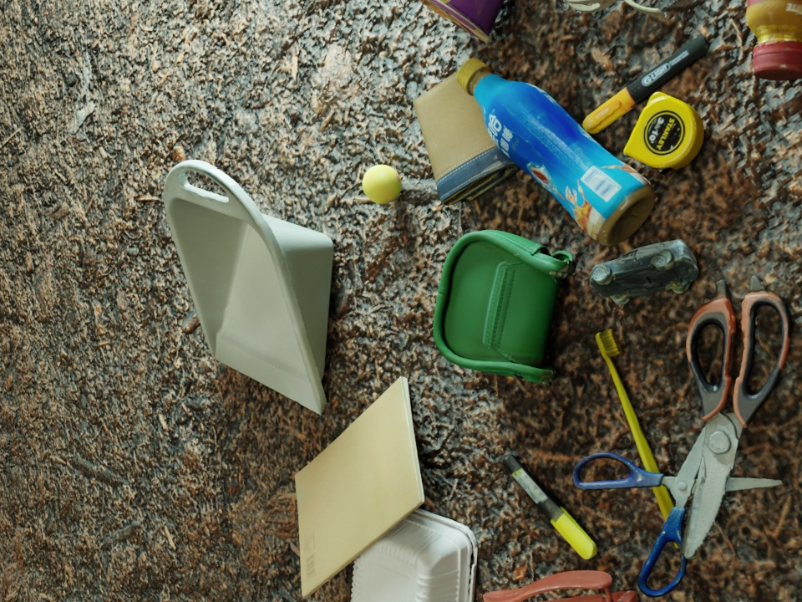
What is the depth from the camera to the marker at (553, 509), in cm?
70.7
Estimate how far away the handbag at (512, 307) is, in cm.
69.4
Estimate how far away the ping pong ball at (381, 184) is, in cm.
79.8
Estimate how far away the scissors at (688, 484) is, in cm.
62.4
